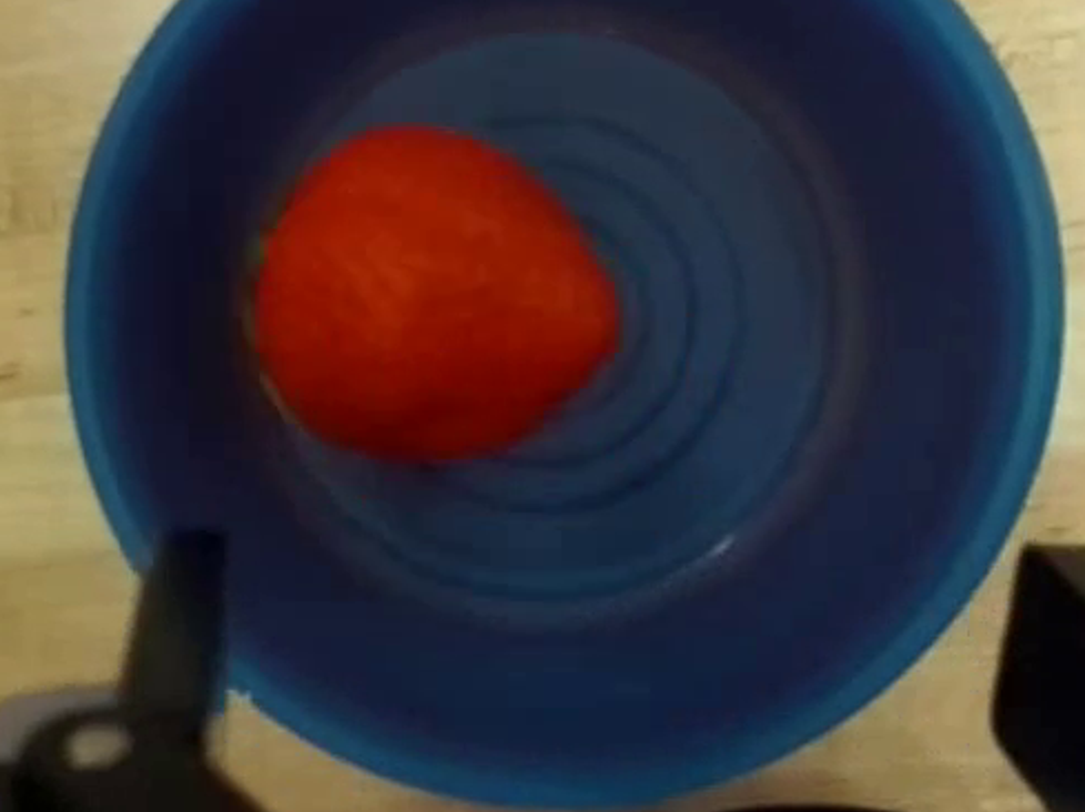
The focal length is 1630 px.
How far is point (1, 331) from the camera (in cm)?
27.5
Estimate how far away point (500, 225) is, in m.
0.217
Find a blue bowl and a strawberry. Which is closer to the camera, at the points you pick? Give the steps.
Blue bowl: at (562, 626), depth ≈ 24.3 cm
Strawberry: at (433, 293), depth ≈ 21.2 cm
Compare the depths: 21.2 < 24.3
Closer: strawberry
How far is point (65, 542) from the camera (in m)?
0.277
